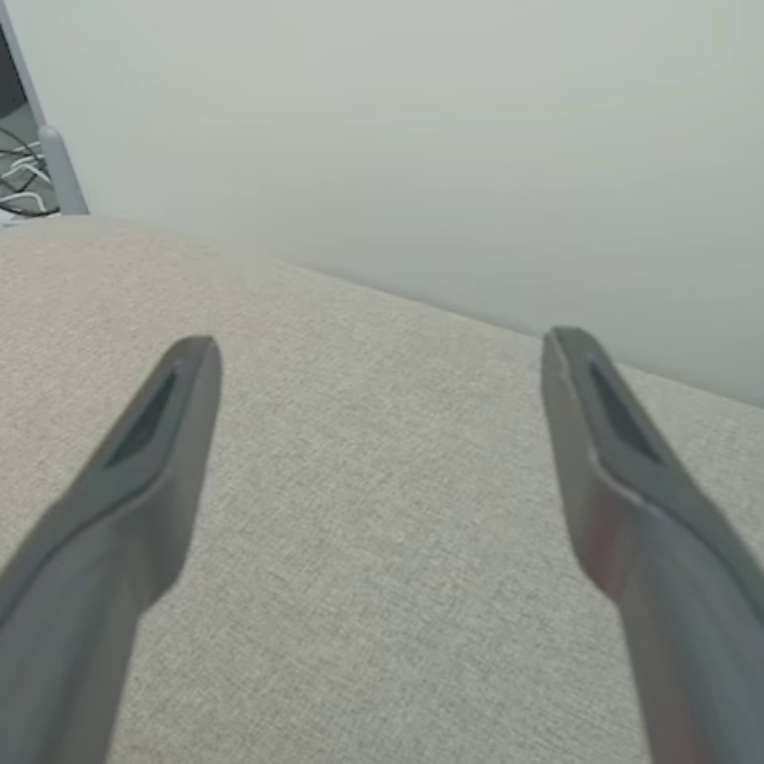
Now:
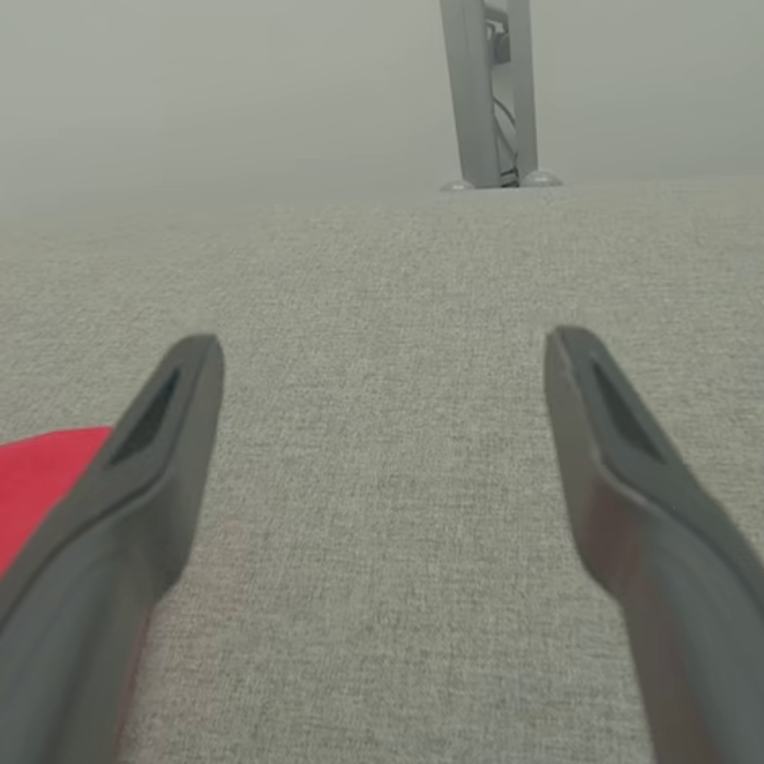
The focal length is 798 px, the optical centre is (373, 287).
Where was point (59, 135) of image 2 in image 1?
[393, 137]
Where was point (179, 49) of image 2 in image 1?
[552, 95]
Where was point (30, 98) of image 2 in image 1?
[376, 94]
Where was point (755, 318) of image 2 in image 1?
out of view
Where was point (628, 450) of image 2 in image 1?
on the gripper
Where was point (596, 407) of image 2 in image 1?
on the gripper
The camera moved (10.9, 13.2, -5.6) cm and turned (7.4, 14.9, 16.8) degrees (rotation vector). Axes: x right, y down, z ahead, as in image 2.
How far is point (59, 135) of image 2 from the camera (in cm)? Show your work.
Same point in image 1: (393, 137)
Lens distortion: small
With the camera's turn undone = (393, 137) rotated by (-7.4, -14.9, -16.8) degrees = (156, 269)
Shift in y = 269 - 135 = 134 px
Pixels from centre = 269 - 287 = -18 px
Depth = (focal length * move down - pixels from centre * move ahead) / shift = (798 * 13.2 - (-18) * (-5.6)) / 134 = (10533.6 - 100.8) / 134 = 10432.8 / 134 = 77.9 cm
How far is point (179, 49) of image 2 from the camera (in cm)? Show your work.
Same point in image 1: (552, 95)
Lens distortion: small
With the camera's turn undone = (552, 95) rotated by (-7.4, -14.9, -16.8) degrees = (297, 191)
Shift in y = 191 - 49 = 142 px
Pixels from centre = 191 - 287 = -96 px
Depth = (focal length * move down - pixels from centre * move ahead) / shift = (798 * 13.2 - (-96) * (-5.6)) / 142 = (10533.6 - 537.6) / 142 = 9996 / 142 = 70.4 cm
